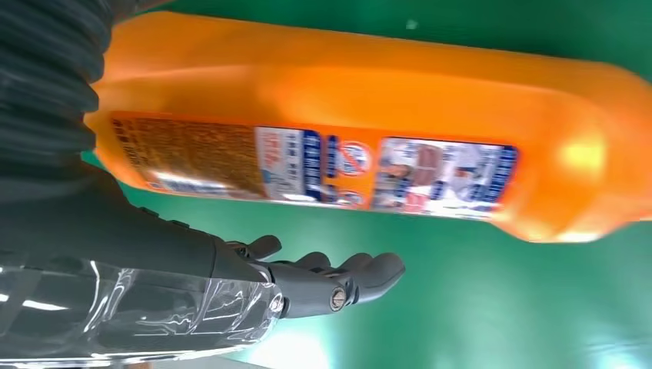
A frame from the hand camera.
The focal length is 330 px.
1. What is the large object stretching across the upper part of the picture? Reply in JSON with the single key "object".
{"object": "plastic bottle"}
2. Check whether the distance from the camera to the bottle @ (370, 115) exceeds 200 millimetres. Write 1 for yes and 0 for no.
0
3. How much distance separates the camera from the surface at (362, 103)? A rough figure will do. Say it as you would aloud.
One hundred twenty-four millimetres.
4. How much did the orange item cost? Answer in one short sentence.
The photo can't show what it cost.
5. Are the camera and the surface at (477, 95) more than 50 millimetres apart? Write 1 for yes and 0 for no.
1
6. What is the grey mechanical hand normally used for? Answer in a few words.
Grasping and handling objects
7. Report the depth value at the surface at (148, 71). A rough figure will do. Say it as you would aloud.
One hundred thirty-one millimetres.
